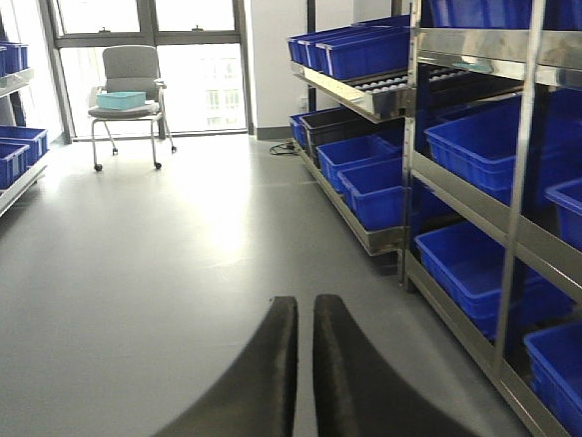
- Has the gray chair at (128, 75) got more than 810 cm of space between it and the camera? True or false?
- false
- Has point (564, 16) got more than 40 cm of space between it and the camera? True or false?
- true
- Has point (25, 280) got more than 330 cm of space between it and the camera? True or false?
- false
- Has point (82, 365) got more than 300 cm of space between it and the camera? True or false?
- false
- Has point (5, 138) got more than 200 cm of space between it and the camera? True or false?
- true
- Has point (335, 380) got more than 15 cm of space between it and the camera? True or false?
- false
